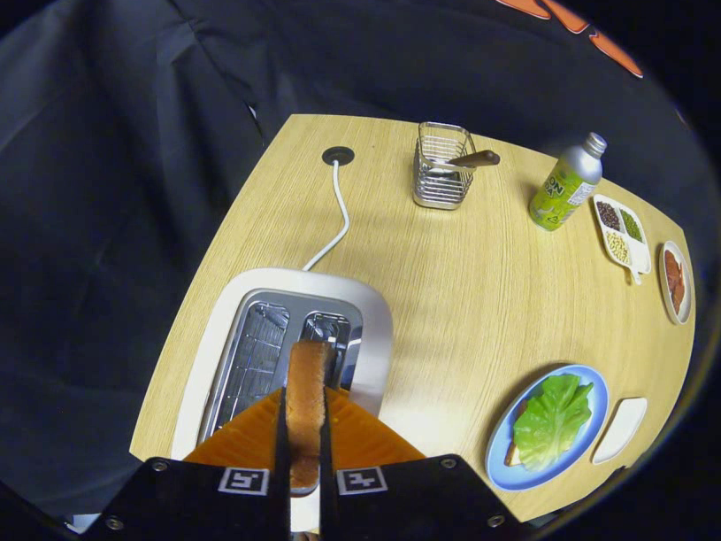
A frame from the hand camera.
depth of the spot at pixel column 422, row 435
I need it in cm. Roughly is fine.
The spot at pixel column 422, row 435 sits about 28 cm away.

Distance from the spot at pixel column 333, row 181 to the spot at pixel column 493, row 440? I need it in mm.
Around 471 mm.

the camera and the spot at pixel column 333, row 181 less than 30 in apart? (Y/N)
Y

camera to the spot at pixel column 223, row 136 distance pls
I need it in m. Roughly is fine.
That's 0.70 m.

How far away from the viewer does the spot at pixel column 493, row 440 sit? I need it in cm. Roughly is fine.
Roughly 25 cm from the viewpoint.

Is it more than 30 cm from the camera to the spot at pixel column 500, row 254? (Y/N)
Y

